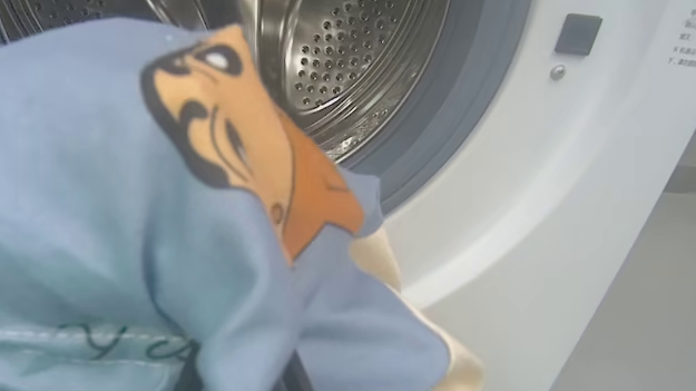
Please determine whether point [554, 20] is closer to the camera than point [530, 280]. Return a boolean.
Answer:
true
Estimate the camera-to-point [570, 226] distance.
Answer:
40.9 centimetres
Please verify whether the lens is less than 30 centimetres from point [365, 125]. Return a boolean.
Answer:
false
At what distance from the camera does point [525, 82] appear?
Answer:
37.0 centimetres
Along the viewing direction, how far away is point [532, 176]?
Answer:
39.7 centimetres
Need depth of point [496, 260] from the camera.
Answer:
41.2 centimetres
